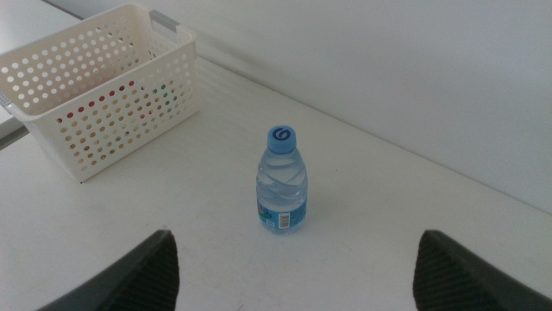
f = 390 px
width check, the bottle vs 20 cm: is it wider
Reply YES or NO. NO
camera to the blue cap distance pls 41.1 cm
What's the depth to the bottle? 44.3 cm
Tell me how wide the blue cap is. 3.0 cm
